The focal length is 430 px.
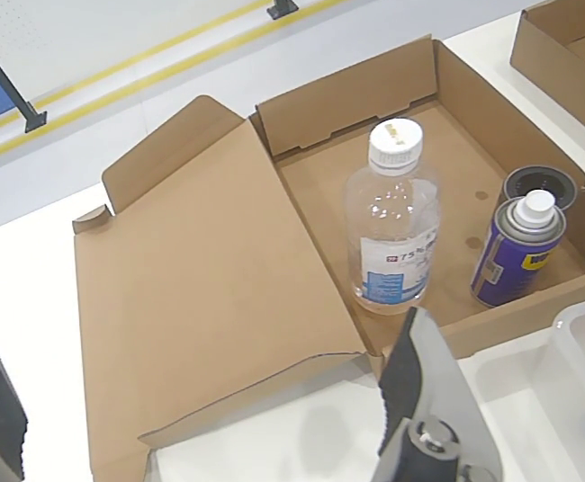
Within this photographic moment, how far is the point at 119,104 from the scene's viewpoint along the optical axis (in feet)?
6.99

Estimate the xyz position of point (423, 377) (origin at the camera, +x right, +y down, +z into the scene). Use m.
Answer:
(0.030, 0.031, 0.106)

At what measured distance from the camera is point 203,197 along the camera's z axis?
0.47 m

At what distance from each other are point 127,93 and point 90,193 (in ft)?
6.05

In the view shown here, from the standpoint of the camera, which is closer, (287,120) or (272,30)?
(287,120)

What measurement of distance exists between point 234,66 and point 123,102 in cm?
58.2

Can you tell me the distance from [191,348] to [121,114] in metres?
2.00

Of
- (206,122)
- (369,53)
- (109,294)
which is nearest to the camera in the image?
(109,294)

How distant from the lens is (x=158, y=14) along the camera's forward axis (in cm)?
221.7

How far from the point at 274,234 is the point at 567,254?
25.1 cm

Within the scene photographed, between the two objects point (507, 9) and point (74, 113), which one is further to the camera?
point (74, 113)

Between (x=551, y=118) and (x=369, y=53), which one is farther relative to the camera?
(x=369, y=53)

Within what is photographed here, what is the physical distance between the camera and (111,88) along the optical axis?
7.325 ft

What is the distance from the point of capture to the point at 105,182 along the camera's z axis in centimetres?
51.0

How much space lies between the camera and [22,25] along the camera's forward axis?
1961mm

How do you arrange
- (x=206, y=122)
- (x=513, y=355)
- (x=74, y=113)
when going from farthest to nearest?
1. (x=74, y=113)
2. (x=206, y=122)
3. (x=513, y=355)

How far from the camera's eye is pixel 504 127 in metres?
0.48

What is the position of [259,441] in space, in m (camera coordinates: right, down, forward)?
(-0.026, 0.171, 0.360)

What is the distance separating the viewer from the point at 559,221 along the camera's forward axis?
33.7cm

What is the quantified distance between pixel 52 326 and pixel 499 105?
521 mm

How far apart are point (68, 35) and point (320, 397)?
2.38 metres

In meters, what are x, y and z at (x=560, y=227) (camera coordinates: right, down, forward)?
(0.179, -0.009, 0.337)

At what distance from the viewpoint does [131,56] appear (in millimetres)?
2305
